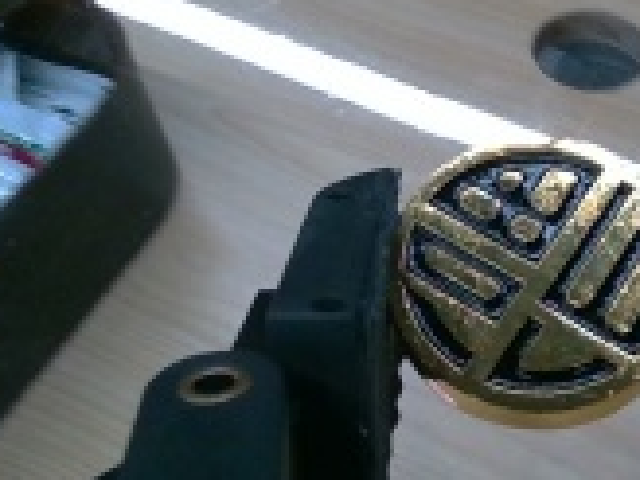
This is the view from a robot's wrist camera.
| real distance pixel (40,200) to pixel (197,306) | 0.064 meters. |
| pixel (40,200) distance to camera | 0.263 meters. |
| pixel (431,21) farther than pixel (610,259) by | 0.283 meters. |
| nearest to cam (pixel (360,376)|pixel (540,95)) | Pixel (360,376). |
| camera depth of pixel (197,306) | 0.299 meters. |
